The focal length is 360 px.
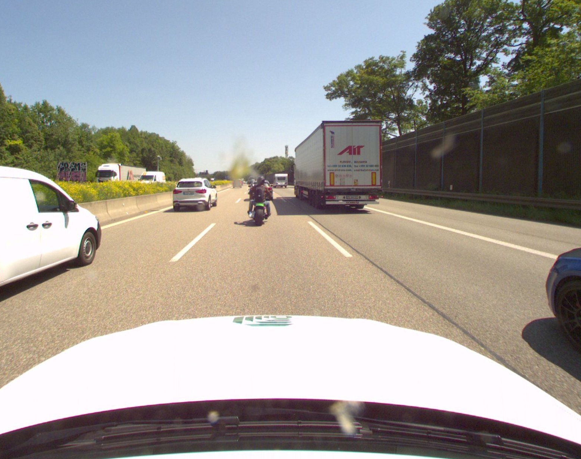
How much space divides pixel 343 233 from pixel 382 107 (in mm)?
43122

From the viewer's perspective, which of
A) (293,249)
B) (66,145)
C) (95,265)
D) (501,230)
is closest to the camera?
(95,265)

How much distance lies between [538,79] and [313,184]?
24.6 metres

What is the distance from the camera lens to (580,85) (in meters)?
13.7

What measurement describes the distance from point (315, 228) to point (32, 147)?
212 feet

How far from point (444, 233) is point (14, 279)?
9.50m

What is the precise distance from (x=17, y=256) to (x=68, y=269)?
1393 millimetres

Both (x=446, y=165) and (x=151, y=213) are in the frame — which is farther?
(x=446, y=165)

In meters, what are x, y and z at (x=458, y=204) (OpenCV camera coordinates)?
(8.17, -1.33, 18.78)

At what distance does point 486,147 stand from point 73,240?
19.5m

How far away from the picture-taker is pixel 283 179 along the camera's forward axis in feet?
215

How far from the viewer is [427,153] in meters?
25.7

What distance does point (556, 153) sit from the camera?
1498cm

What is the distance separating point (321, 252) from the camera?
25.3 feet

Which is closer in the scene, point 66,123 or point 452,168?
point 452,168

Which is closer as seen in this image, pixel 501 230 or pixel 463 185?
pixel 501 230

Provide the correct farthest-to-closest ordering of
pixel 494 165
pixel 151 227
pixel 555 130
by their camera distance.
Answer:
pixel 494 165, pixel 555 130, pixel 151 227

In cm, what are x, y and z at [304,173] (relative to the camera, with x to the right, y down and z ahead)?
(81, -365, 2365)

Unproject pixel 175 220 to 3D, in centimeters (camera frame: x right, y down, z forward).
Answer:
(-453, -35, 1394)

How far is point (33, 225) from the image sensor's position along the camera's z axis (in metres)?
4.83

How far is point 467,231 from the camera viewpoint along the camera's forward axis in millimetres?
10556

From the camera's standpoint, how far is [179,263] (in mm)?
6737

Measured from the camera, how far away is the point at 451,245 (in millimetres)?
8623
